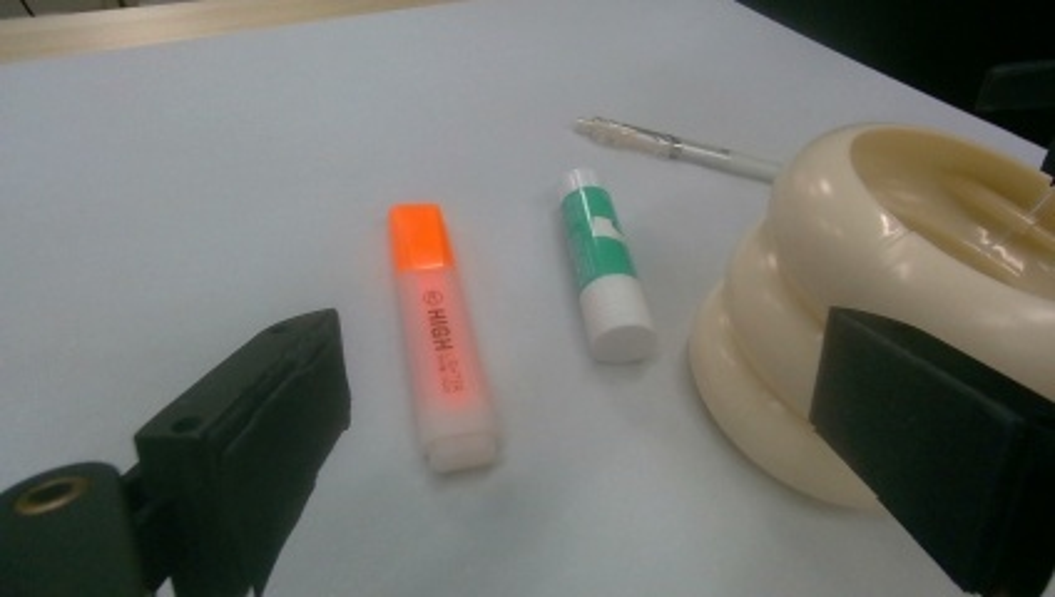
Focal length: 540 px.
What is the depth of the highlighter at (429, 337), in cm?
19.1
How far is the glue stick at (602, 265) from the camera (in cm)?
21.8
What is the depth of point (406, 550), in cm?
15.8
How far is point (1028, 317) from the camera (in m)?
0.12
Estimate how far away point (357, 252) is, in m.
0.23
